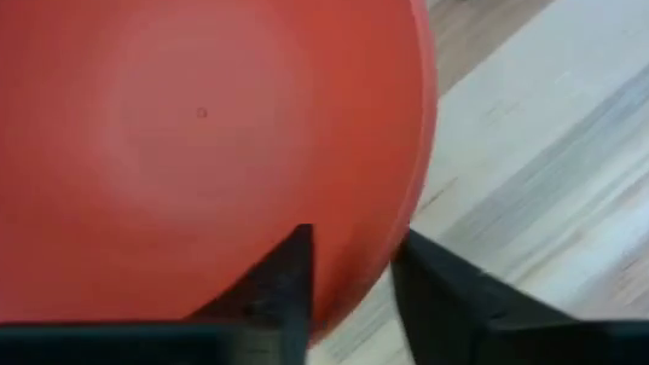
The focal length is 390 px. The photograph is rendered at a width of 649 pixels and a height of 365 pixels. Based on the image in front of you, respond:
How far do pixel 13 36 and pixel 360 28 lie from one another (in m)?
0.121

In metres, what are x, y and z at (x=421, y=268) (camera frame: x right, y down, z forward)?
(0.020, 0.018, 0.082)

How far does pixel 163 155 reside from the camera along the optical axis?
163 mm

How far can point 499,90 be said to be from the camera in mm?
164

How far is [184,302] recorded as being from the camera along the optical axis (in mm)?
130

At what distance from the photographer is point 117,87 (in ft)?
0.518

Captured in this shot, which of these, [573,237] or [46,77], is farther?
[573,237]

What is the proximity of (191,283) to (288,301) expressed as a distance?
8.6cm

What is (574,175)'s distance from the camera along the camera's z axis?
16.6 cm

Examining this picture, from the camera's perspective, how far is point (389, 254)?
0.310 feet

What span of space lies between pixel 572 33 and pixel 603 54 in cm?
1.6

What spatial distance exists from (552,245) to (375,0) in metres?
0.130

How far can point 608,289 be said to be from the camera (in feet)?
0.556

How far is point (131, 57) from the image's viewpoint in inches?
6.16

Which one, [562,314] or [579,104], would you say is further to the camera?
[579,104]

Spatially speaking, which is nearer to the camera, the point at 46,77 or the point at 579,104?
the point at 46,77

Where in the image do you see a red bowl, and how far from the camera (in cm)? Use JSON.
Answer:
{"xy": [168, 110], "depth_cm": 16.2}

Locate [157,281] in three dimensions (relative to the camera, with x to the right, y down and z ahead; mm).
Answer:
(-59, 35, 138)
